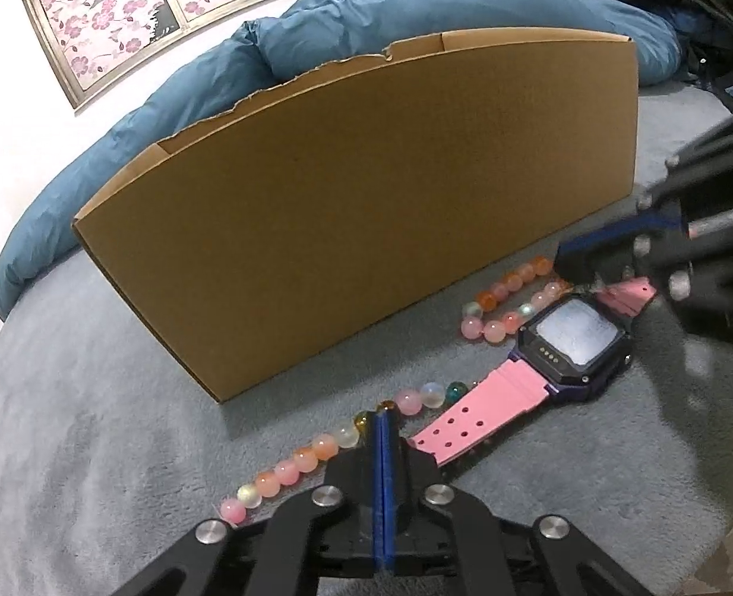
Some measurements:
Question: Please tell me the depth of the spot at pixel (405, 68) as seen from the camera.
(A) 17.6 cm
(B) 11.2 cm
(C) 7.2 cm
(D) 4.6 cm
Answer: B

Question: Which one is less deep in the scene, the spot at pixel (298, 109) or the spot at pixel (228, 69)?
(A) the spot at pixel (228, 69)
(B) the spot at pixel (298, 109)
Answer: B

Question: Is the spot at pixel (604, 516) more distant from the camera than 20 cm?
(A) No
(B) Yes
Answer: A

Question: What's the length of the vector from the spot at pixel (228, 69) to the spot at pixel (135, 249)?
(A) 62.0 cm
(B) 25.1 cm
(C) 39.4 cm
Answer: A

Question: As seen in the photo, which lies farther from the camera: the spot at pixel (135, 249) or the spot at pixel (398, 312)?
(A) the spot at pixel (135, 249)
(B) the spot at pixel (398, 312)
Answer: B

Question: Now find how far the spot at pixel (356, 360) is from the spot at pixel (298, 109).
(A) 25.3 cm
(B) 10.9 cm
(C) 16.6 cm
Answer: B

